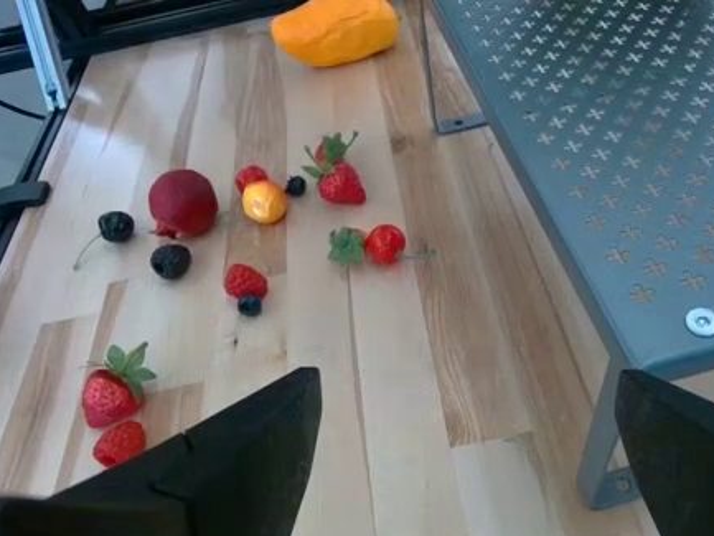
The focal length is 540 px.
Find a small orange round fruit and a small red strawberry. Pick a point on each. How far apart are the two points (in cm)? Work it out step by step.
Small orange round fruit: pixel (263, 195), depth ≈ 38.4 cm
Small red strawberry: pixel (119, 446), depth ≈ 28.7 cm
Difference across the image ≈ 16.1 cm
Depth difference = 38.4 − 28.7 = 9.7 cm
Straight-line distance = √(difference across the image² + depth difference²) = √(16.1² + 9.7²) = 18.8 cm
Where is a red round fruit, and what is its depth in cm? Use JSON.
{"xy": [383, 244], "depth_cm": 34.8}
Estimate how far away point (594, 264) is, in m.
0.170
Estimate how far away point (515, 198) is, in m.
0.382
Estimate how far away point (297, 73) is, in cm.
52.6
